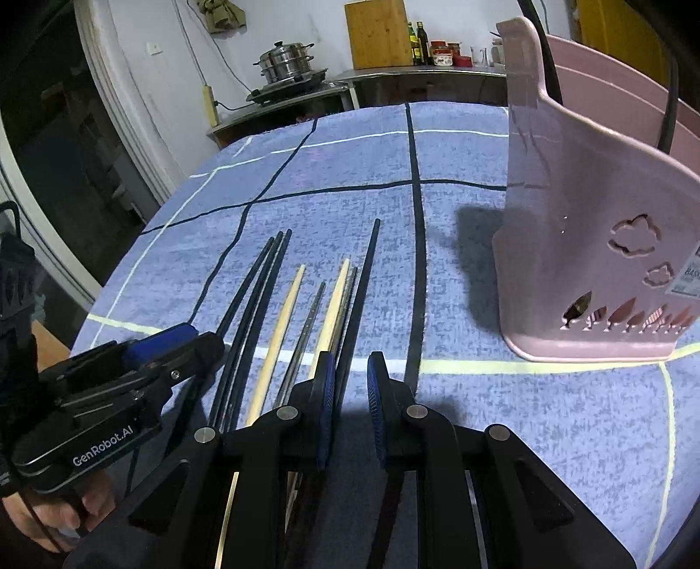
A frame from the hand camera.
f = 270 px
The distance separating the surface at column 190, row 136 and the surface at column 288, row 269 is roughly 125.9 centimeters.
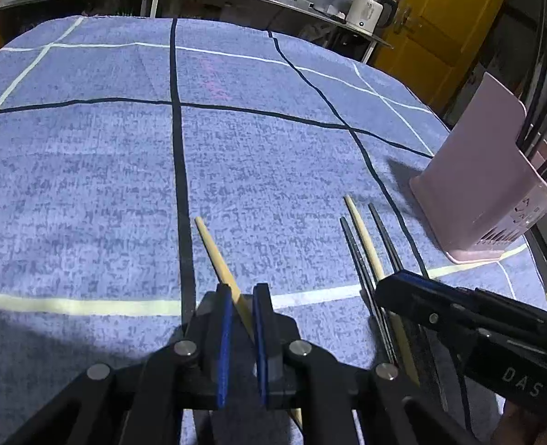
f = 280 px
The distance separating the surface at column 383, row 4 and the surface at column 212, row 307 is roughly 144.5 centimeters.
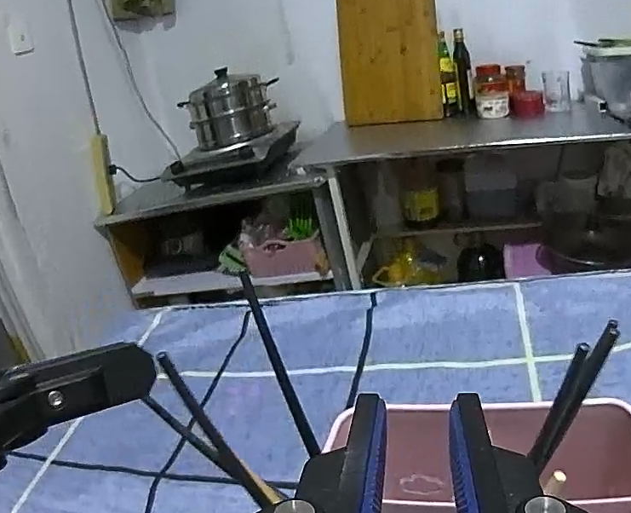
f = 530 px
The distance separating the surface at column 242, row 510 and the surface at column 303, row 382 is roughly 16.4 centimeters.
